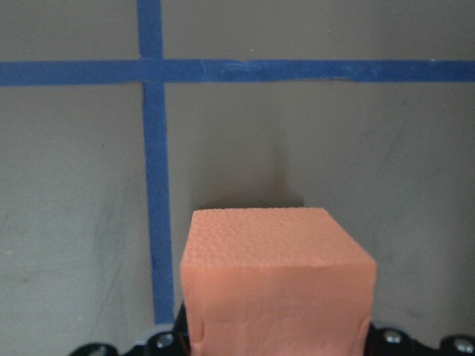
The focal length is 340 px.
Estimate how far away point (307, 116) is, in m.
0.159
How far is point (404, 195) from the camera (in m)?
0.171
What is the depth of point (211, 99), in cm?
15.4
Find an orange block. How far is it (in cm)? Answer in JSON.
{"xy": [277, 282], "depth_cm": 10.5}
